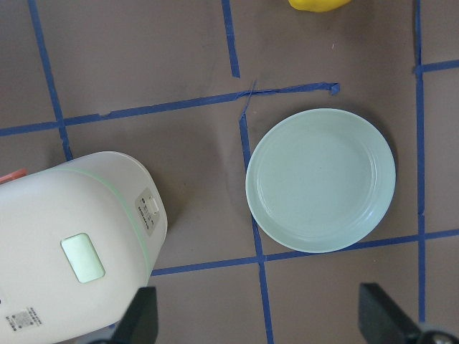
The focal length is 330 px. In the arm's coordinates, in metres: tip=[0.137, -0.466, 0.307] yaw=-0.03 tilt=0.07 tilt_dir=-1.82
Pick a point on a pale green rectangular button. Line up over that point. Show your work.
Pale green rectangular button: at (79, 249)
Where the gripper would land: (244, 180)
Gap right in the image ≈ -0.148 m
Gap up in the image ≈ -0.028 m
Image right, in the arm's axes = (cos(yaw), sin(yaw)) = (cos(-0.03), sin(-0.03)) = (1.000, -0.030)
Image up, in the arm's axes = (-sin(yaw), cos(yaw)) = (0.030, 1.000)
Move = gap right × image right + gap up × image up = -0.148 × (1.000, -0.030) + (-0.028) × (0.030, 1.000) = (-0.149, -0.024) m
New position = tip + move = (0.137, -0.466) + (-0.149, -0.024) = (-0.012, -0.490) m
Length of the move = √((-0.149)² + (-0.024)²) = 0.151 m
Lined up already (within 0.02 m)? 0.151 ≥ 0.02, so no
